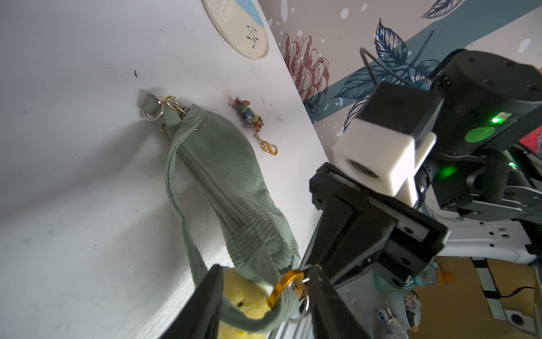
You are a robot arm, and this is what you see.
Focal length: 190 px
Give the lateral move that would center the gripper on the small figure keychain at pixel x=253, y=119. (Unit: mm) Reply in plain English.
The TCP must translate sideways to align with the small figure keychain at pixel x=253, y=119, by 30 mm left.
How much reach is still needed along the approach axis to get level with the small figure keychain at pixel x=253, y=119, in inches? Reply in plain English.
Ignoring sideways offset, the small figure keychain at pixel x=253, y=119 is ahead of the fingertips along the tool axis by 13.2 in.
